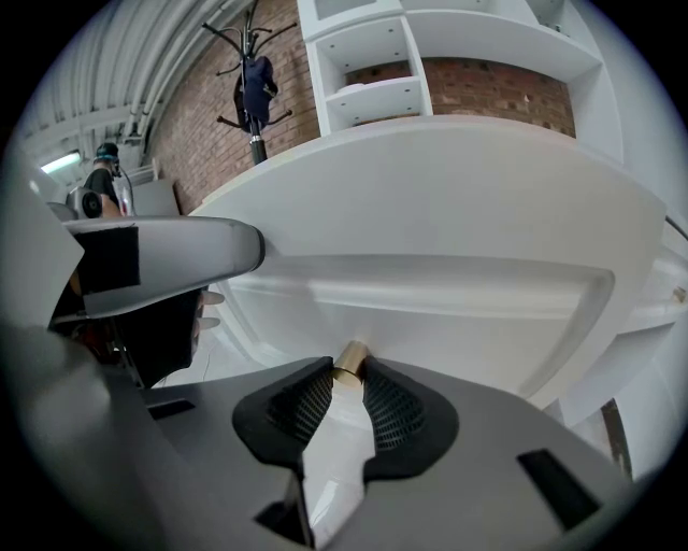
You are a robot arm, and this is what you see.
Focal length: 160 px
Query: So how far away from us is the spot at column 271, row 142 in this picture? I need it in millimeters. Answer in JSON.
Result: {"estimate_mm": 725}
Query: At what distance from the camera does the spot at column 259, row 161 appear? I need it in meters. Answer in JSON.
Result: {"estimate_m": 0.465}
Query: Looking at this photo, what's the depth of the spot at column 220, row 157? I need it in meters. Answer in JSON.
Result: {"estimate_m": 0.886}
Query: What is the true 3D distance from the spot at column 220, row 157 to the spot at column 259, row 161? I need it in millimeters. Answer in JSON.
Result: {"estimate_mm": 909}
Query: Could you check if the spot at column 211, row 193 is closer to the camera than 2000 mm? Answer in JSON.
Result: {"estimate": true}
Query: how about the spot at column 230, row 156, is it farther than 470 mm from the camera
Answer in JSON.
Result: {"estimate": true}
